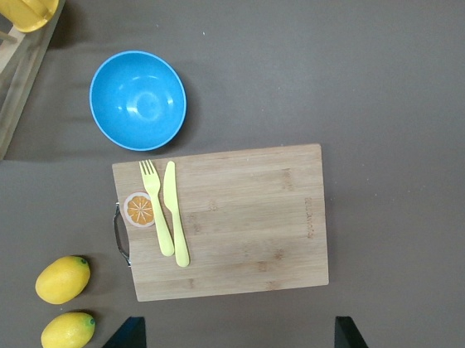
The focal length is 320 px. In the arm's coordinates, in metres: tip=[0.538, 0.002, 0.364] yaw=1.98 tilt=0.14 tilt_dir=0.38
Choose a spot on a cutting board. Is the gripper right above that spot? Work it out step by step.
Cutting board: pixel (252, 203)
Going straight down, the gripper lands at: (255, 191)
Offset right in the image: about -0.006 m
Offset up in the image: about -0.020 m
Image right, in the arm's axes = (cos(yaw), sin(yaw)) = (cos(1.98), sin(1.98)) = (-0.398, 0.917)
Image up, in the arm's axes = (-sin(yaw), cos(yaw)) = (-0.917, -0.398)
Move = offset right * image right + offset up * image up = -0.006 * (-0.398, 0.917) + (-0.020) * (-0.917, -0.398) = (0.021, 0.002) m
Goal = tip + move = (0.538, 0.002) + (0.021, 0.002) = (0.559, 0.004) m
Distance to move = sqrt(0.021^2 + 0.002^2) = 0.021 m
Lined up (within 0.02 m)? 0.021 >= 0.02, so no
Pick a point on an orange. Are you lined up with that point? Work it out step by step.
Orange: pixel (138, 203)
Going straight down, the gripper lands at: (255, 191)
Offset right in the image: about -0.188 m
Offset up in the image: about -0.016 m
Image right, in the arm's axes = (cos(yaw), sin(yaw)) = (cos(1.98), sin(1.98)) = (-0.398, 0.917)
Image up, in the arm's axes = (-sin(yaw), cos(yaw)) = (-0.917, -0.398)
Move = offset right * image right + offset up * image up = -0.188 * (-0.398, 0.917) + (-0.016) * (-0.917, -0.398) = (0.089, -0.166) m
Goal = tip + move = (0.538, 0.002) + (0.089, -0.166) = (0.627, -0.164) m
Distance to move = sqrt(0.089^2 + (-0.166)^2) = 0.188 m
Lined up (within 0.02 m)? 0.188 >= 0.02, so no
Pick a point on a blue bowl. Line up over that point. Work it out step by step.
Blue bowl: pixel (138, 99)
Going straight down, the gripper lands at: (255, 191)
Offset right in the image: about -0.174 m
Offset up in the image: about 0.143 m
Image right, in the arm's axes = (cos(yaw), sin(yaw)) = (cos(1.98), sin(1.98)) = (-0.398, 0.917)
Image up, in the arm's axes = (-sin(yaw), cos(yaw)) = (-0.917, -0.398)
Move = offset right * image right + offset up * image up = -0.174 * (-0.398, 0.917) + 0.143 * (-0.917, -0.398) = (-0.062, -0.216) m
Goal = tip + move = (0.538, 0.002) + (-0.062, -0.216) = (0.476, -0.214) m
Distance to move = sqrt((-0.062)^2 + (-0.216)^2) = 0.225 m
Lined up already (within 0.02 m)? 0.225 >= 0.02, so no
